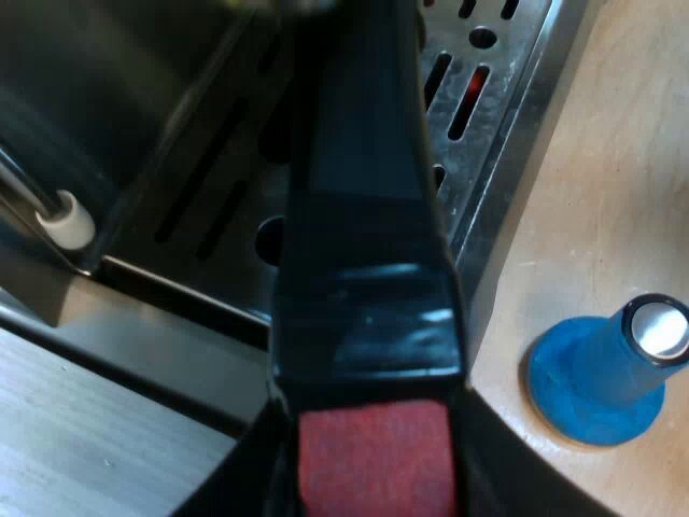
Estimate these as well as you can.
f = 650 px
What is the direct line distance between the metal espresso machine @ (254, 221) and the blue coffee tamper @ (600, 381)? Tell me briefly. It comes to 5.2 inches.
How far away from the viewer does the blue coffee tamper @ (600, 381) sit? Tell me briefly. Roughly 8.9 inches.
